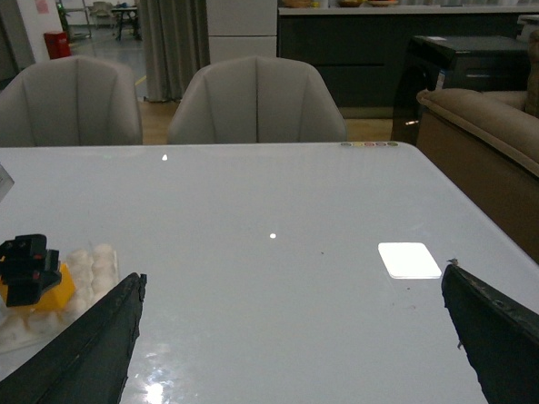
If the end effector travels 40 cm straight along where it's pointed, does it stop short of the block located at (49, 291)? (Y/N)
N

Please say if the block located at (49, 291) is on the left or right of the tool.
Left

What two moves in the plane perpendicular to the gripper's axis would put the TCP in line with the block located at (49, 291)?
Left: 21.1 cm and down: 19.8 cm

